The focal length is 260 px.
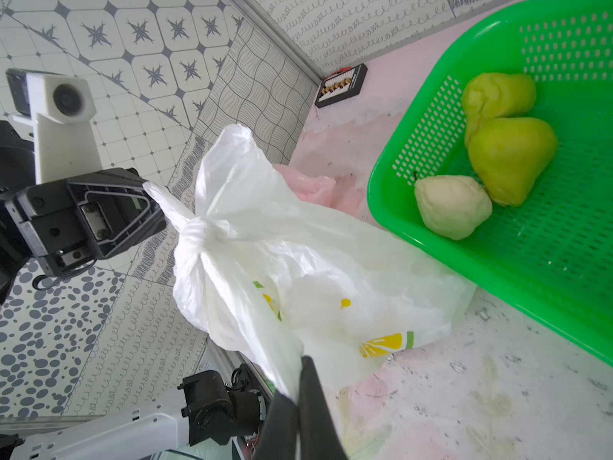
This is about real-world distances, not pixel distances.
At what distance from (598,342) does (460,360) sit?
0.148m

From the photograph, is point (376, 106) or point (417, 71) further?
point (376, 106)

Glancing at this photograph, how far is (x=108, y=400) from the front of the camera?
60.6 centimetres

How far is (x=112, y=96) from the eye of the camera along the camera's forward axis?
0.509m

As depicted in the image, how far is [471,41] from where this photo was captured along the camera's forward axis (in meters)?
0.320

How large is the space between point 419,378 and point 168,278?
0.583 metres

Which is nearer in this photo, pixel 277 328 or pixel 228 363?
pixel 277 328

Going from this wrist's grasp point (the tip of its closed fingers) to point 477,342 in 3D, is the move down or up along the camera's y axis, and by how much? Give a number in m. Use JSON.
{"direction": "down", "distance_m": 0.066}

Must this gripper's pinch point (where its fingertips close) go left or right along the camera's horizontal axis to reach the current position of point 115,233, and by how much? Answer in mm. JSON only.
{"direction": "left", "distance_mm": 156}

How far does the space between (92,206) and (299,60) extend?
713mm

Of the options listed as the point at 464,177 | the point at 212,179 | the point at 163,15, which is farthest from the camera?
the point at 163,15

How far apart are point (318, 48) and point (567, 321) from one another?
0.735 metres

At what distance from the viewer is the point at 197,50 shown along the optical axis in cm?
59.1

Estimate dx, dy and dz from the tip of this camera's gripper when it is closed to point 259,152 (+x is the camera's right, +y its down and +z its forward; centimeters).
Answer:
(-2.6, -9.4, 6.4)

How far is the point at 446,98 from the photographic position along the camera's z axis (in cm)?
34.6

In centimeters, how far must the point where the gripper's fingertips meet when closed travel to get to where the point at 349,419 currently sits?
34.1

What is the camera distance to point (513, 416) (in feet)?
0.844

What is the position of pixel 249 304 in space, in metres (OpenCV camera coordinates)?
(-0.021, 0.026, 0.096)

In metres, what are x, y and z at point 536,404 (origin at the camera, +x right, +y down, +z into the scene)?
(0.210, 0.149, 0.250)

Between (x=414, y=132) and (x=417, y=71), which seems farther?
(x=417, y=71)

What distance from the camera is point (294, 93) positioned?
768mm

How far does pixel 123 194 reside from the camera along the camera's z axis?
193 mm

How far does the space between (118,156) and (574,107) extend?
74.1 centimetres

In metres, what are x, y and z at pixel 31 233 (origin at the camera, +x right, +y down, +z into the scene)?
(-0.204, 0.002, 0.180)

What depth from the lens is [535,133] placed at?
0.864 feet

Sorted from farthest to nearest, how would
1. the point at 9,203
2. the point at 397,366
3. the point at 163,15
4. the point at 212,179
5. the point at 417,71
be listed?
the point at 163,15 → the point at 417,71 → the point at 397,366 → the point at 9,203 → the point at 212,179

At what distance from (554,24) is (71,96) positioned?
1.482 ft
